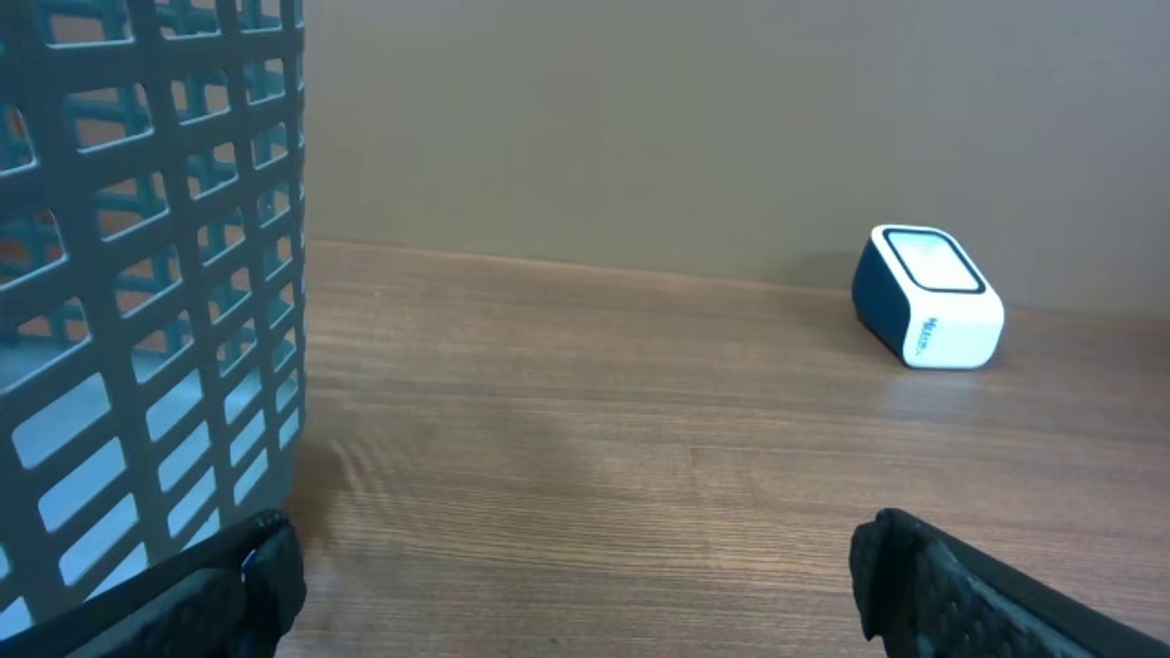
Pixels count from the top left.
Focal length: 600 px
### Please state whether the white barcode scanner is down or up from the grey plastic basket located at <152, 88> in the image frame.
down

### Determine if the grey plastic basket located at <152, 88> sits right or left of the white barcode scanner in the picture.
left

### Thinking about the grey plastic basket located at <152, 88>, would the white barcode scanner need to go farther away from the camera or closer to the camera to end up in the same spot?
closer

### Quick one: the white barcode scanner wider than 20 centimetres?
No.

